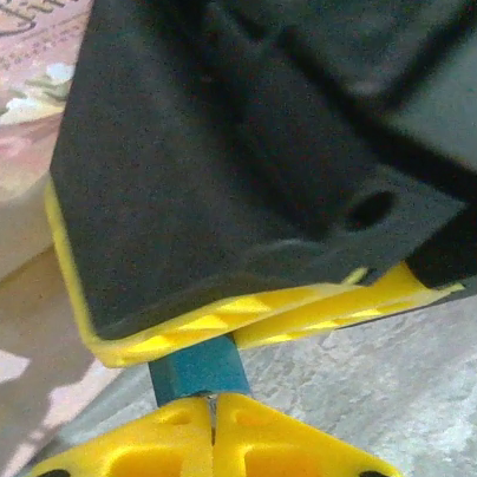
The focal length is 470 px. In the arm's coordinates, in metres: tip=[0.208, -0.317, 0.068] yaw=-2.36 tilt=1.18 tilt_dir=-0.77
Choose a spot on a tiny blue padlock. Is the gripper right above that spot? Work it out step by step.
Tiny blue padlock: pixel (198, 371)
Going straight down, the gripper lands at: (214, 424)
Offset right in the image ~ -0.002 m
Offset up in the image ~ 0.006 m
Image right, in the arm's axes = (cos(yaw), sin(yaw)) = (cos(-2.36), sin(-2.36)) = (-0.710, -0.704)
Image up, in the arm's axes = (-sin(yaw), cos(yaw)) = (0.704, -0.710)
Move = offset right * image right + offset up * image up = -0.002 * (-0.710, -0.704) + 0.006 * (0.704, -0.710) = (0.006, -0.003) m
New position = tip + move = (0.208, -0.317) + (0.006, -0.003) = (0.214, -0.320) m
Distance to move = sqrt(0.006**2 + (-0.003)**2) = 0.007 m
Lined up (within 0.02 m)? 0.007 < 0.02, so yes
